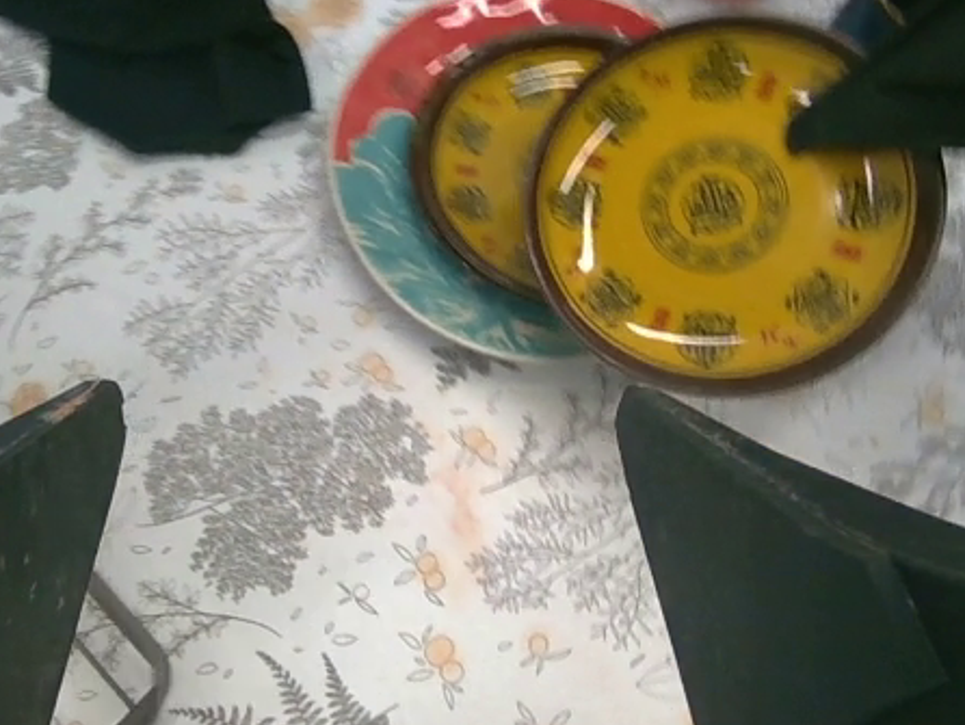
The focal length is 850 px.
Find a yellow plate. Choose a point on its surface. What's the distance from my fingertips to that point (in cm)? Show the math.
Where the fingertips would meet: at (368, 405), depth ≈ 14.9 cm
Yellow plate: at (719, 260), depth ≈ 33.5 cm
Forward = object depth - fingertip depth = 33.5 - 14.9 = 18.6 cm
Right of the fingertips ≈ 13.7 cm
Down from the fingertips ≈ -3.4 cm
Straight-line distance = √(forward² + right² + down²) = √(18.6² + 13.7² + (-3.4)²) = 23.3 cm
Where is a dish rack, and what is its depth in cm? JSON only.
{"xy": [117, 663], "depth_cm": 36.1}
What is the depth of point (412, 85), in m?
0.445
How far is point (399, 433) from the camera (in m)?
0.396
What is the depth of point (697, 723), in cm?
11.5
